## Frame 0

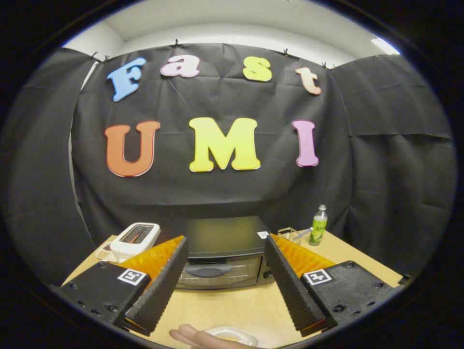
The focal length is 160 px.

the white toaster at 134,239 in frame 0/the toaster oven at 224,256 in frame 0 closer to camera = the toaster oven
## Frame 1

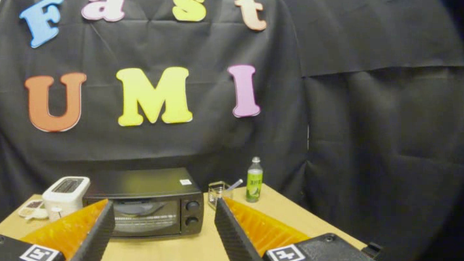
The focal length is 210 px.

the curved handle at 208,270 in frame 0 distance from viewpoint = 27.3 cm
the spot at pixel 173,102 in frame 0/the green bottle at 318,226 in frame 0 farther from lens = the spot at pixel 173,102 in frame 0
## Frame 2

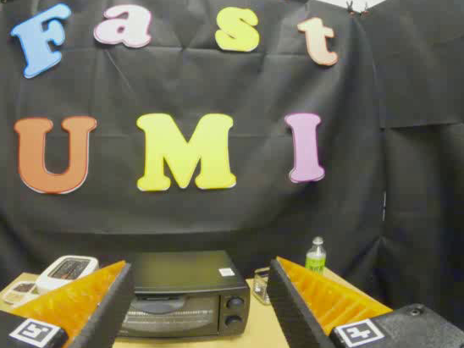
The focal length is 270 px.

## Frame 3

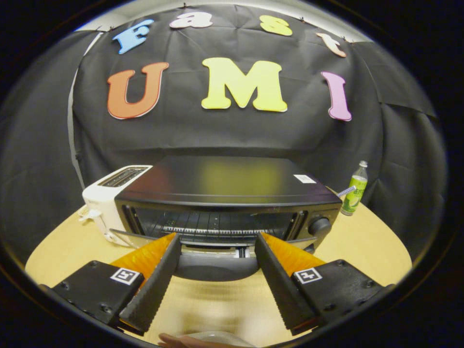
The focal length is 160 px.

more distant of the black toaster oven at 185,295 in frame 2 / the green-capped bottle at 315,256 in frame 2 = the green-capped bottle
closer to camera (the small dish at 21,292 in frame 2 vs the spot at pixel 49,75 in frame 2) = the small dish at 21,292 in frame 2
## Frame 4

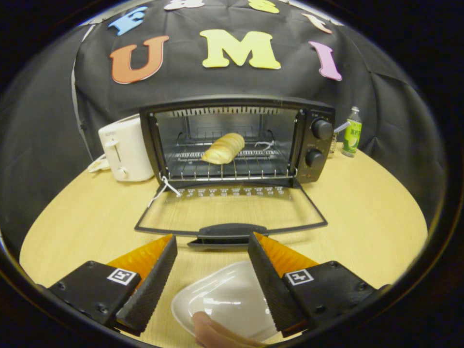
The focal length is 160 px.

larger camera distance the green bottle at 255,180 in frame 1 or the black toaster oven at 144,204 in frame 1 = the green bottle
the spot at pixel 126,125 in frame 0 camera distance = 62.0 cm
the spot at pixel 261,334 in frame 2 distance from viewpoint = 56.0 cm
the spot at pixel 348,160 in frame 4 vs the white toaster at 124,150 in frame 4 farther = the spot at pixel 348,160 in frame 4
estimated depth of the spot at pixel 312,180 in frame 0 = 80.2 cm
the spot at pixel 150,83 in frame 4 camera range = 48.5 cm
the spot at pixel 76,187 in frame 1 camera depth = 51.6 cm
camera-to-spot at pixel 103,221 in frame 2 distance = 83.7 cm
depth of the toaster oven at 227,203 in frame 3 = 17.3 cm
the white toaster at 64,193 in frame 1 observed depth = 45.2 cm
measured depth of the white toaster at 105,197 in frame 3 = 21.0 cm
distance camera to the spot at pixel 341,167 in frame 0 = 83.8 cm
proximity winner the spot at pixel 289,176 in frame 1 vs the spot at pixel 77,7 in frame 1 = the spot at pixel 77,7 in frame 1
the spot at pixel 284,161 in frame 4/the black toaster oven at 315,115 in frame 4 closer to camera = the black toaster oven at 315,115 in frame 4
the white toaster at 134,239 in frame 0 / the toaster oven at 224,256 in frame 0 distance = 28.6 cm
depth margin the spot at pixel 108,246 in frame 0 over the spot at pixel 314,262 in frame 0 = 35.6 cm
